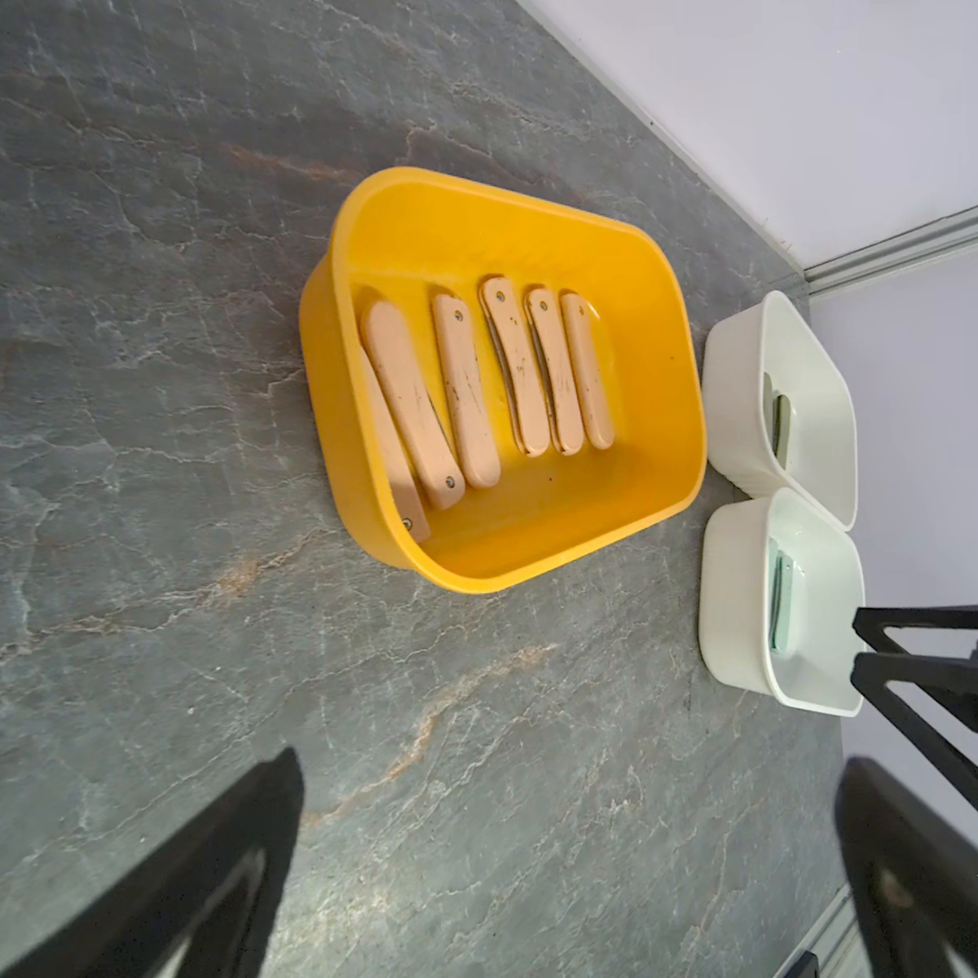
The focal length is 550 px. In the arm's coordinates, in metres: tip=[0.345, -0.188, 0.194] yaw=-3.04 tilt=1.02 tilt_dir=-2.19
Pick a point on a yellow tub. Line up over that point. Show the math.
Yellow tub: pixel (427, 232)
Where the gripper would land: (220, 695)
Error right in the picture ≈ 0.054 m
Error up in the picture ≈ 0.196 m
Picture right, in the arm's axes = (cos(yaw), sin(yaw)) = (cos(-3.04), sin(-3.04)) = (-0.995, -0.101)
Picture up, in the arm's axes = (-sin(yaw), cos(yaw)) = (0.101, -0.995)
Move = error right · picture right + error up · picture up = 0.054 · (-0.995, -0.101) + 0.196 · (0.101, -0.995) = (-0.034, -0.200) m
Target = tip + move = (0.345, -0.188) + (-0.034, -0.200) = (0.311, -0.388) m
Distance to move = √((-0.034)² + (-0.200)²) = 0.203 m
Lined up already (within 0.02 m)? 0.203 ≥ 0.02, so no
